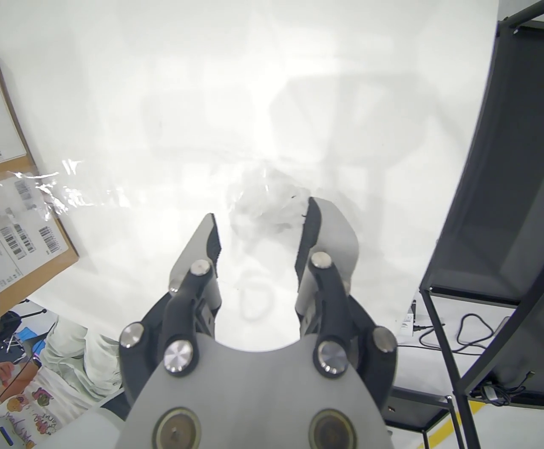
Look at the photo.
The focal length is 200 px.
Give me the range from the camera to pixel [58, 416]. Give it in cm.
Close to 68.6 centimeters.

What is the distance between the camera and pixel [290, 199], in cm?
Estimated at 12.4 centimeters.

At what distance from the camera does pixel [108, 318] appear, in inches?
12.8 inches.

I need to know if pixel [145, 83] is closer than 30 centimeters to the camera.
yes

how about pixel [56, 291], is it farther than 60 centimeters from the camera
no

